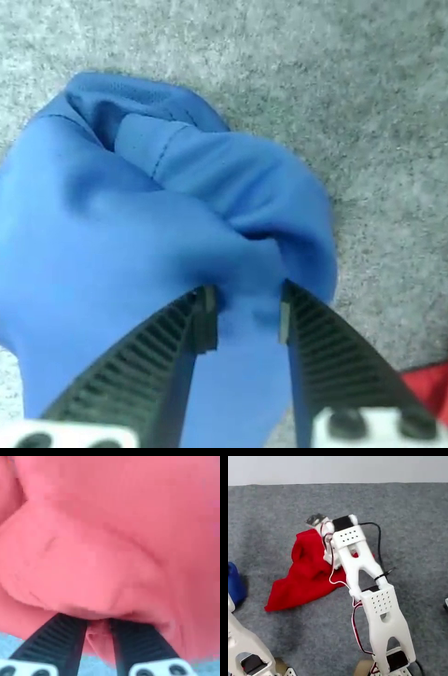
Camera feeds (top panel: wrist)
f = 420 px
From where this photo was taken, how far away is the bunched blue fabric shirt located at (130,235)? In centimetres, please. Approx. 12.0 cm.
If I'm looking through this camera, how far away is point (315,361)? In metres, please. Approx. 0.094 m.
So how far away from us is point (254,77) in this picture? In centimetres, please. Approx. 16.3 cm.
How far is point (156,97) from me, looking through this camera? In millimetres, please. Approx. 159 mm.
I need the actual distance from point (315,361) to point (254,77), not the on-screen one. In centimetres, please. Approx. 11.2 cm.
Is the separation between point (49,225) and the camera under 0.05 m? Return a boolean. False
